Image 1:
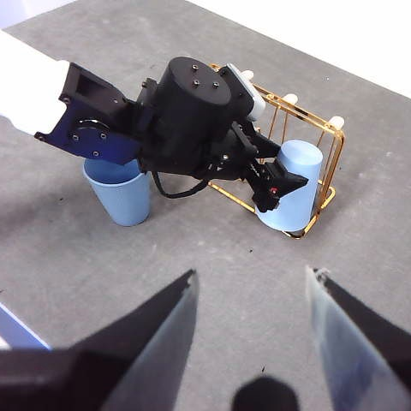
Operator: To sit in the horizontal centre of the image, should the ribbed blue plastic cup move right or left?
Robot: Right.
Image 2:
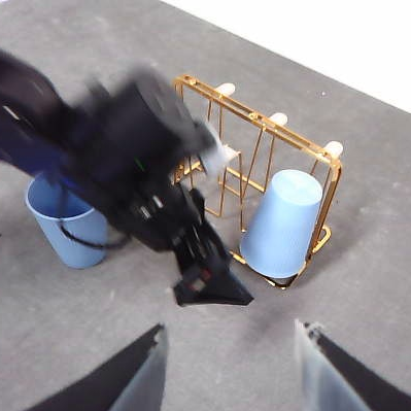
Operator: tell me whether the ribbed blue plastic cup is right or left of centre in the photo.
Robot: Right.
